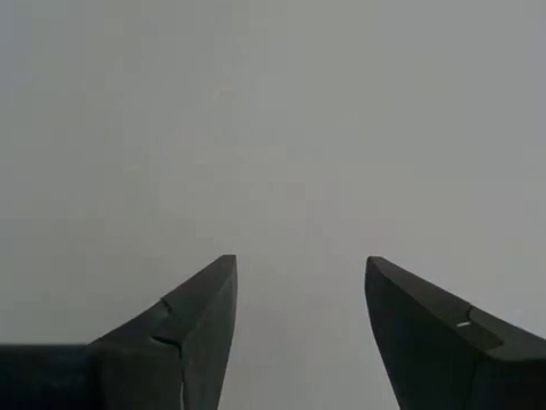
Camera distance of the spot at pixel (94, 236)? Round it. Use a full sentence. The z-distance from the camera to the spot at pixel (94, 236) is 19 centimetres.
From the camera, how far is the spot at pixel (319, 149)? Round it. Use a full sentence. The range from the camera to the spot at pixel (319, 149) is 22 centimetres.
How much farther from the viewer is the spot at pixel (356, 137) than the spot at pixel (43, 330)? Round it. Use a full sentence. The depth offset of the spot at pixel (356, 137) relative to the spot at pixel (43, 330) is 6 centimetres.
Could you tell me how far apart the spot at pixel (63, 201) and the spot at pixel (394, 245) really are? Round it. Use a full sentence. A straight line from the spot at pixel (63, 201) to the spot at pixel (394, 245) would be 18 centimetres long.
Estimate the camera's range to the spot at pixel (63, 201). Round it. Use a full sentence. Relative to the camera, the spot at pixel (63, 201) sits at a depth of 19 centimetres.
